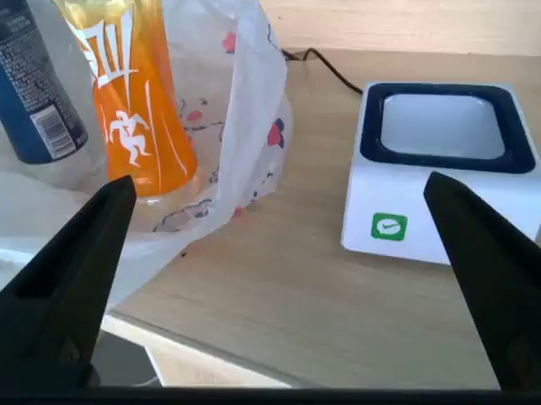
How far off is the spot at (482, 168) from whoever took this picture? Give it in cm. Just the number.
20.2
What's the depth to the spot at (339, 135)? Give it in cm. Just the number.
35.9
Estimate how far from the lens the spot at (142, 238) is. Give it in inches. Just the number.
7.1
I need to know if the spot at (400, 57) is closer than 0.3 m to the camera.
nope
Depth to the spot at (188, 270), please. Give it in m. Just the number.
0.234
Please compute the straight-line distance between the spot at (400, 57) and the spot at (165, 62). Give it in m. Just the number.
0.403
